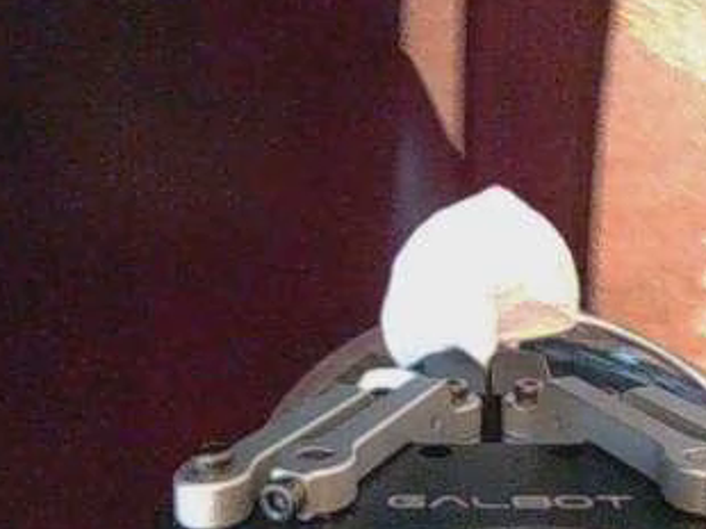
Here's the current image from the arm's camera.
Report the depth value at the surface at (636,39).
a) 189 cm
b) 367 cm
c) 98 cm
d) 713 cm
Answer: c
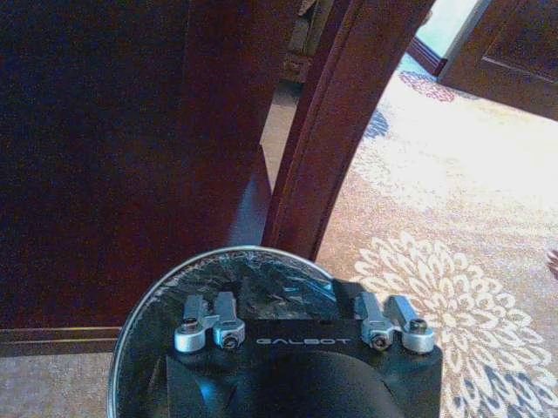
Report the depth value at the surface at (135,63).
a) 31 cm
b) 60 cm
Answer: b
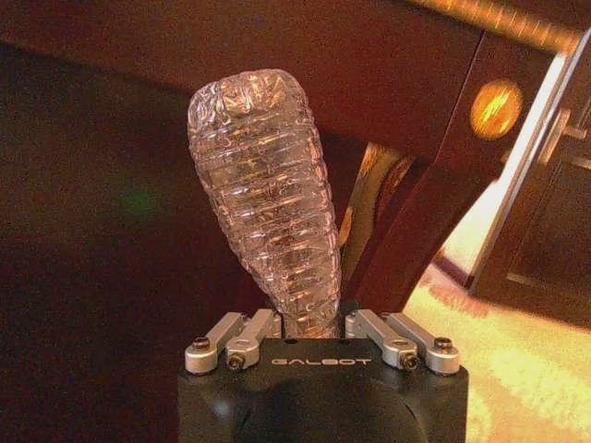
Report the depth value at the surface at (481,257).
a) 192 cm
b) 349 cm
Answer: a
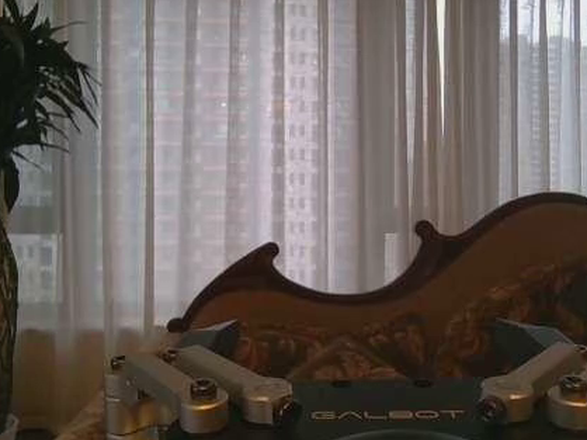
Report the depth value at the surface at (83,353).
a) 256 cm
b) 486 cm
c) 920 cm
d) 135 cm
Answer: a
